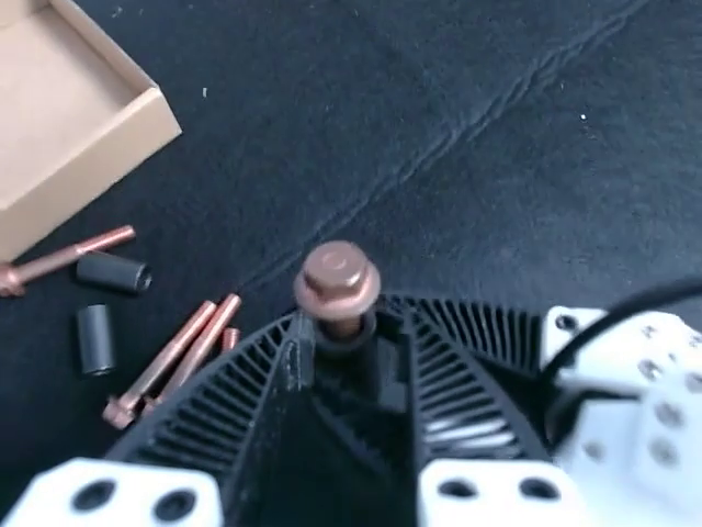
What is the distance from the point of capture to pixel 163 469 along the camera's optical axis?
0.079 metres

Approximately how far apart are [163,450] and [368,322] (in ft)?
0.202

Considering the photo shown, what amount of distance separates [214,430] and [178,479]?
15 millimetres

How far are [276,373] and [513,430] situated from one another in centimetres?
4.8

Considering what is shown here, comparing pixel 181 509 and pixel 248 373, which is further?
pixel 248 373

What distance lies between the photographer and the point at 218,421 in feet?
0.289

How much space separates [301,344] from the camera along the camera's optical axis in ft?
0.387

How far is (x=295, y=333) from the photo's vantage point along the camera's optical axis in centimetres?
11.6

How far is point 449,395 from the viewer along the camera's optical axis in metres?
0.093

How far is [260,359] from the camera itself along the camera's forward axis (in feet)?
0.354

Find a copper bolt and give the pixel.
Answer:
(337, 278)

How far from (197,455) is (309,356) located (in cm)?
4.5

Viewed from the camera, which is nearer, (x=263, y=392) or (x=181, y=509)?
(x=181, y=509)

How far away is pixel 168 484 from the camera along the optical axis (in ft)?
0.231

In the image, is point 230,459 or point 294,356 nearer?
point 230,459

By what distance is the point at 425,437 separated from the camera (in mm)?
83

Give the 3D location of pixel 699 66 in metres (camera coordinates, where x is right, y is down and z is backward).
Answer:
(0.193, -0.102, -0.267)

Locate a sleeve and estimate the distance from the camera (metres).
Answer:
(342, 337), 0.124 metres

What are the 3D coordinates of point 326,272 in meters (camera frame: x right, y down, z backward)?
(-0.003, 0.004, -0.111)
